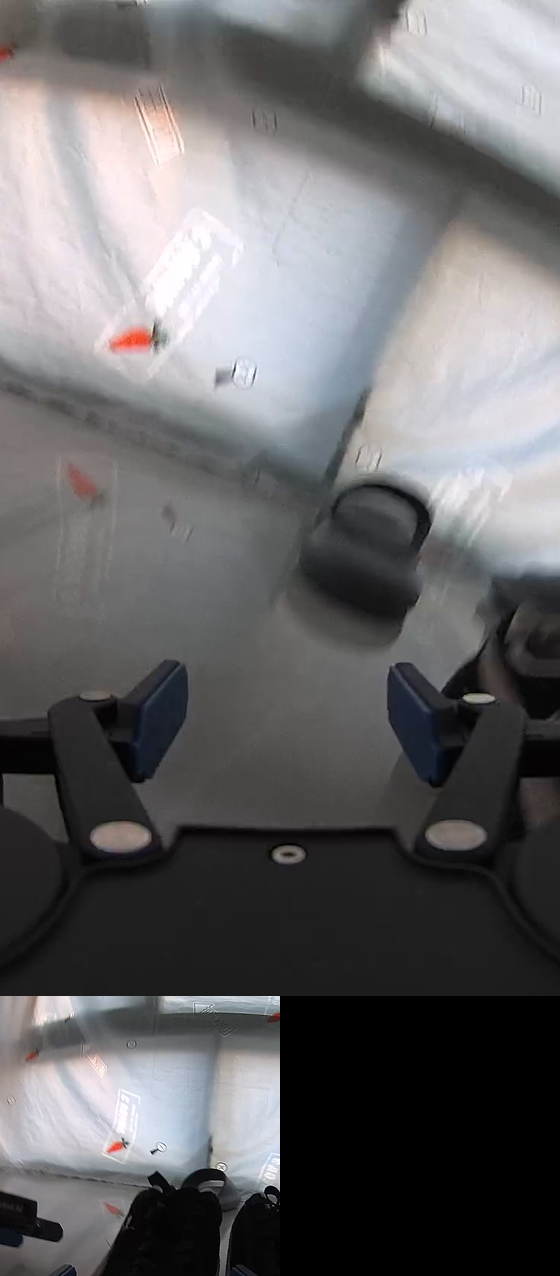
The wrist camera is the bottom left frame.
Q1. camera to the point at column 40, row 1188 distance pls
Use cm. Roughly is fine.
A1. roughly 67 cm

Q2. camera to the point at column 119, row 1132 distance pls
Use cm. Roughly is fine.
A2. roughly 87 cm

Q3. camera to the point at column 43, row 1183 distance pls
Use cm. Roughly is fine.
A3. roughly 73 cm

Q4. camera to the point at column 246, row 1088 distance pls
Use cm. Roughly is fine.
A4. roughly 69 cm

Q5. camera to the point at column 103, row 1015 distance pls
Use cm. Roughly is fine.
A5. roughly 88 cm

